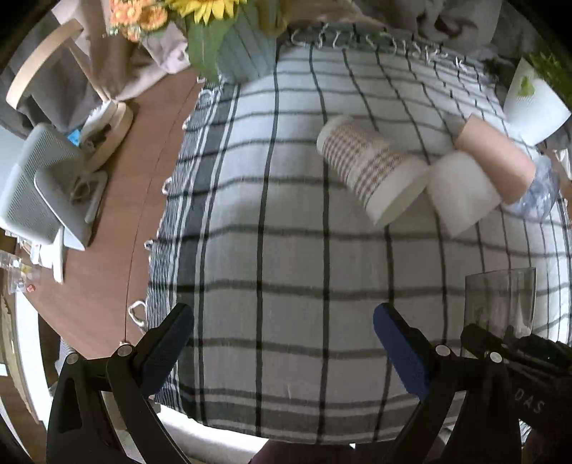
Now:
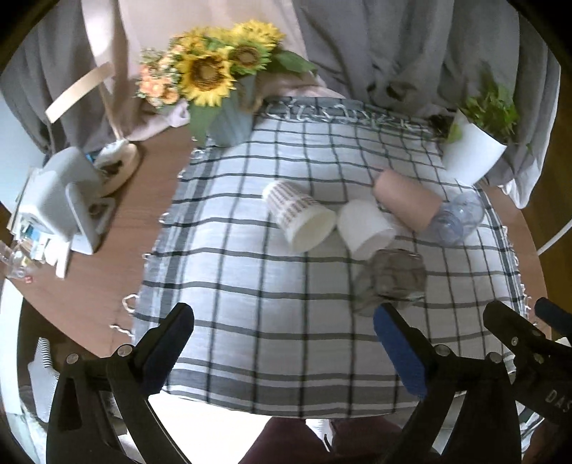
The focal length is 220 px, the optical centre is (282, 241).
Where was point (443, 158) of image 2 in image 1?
[504, 109]
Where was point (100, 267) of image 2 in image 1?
[99, 265]
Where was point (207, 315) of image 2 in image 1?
[248, 332]
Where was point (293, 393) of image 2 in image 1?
[369, 420]
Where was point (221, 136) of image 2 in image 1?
[235, 69]
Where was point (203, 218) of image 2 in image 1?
[223, 180]
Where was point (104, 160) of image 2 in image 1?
[90, 129]
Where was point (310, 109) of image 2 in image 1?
[348, 36]
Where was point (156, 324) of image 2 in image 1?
hidden
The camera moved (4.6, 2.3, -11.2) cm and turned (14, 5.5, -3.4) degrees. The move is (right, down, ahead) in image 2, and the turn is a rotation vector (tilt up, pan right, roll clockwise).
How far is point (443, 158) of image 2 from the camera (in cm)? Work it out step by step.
In image 1: (504, 109)
Lens distortion: too large to triangulate
Depth ≈ 40.4 cm
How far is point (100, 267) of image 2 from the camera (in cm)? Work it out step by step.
In image 1: (99, 265)
Lens distortion: too large to triangulate
Depth ≈ 31.4 cm
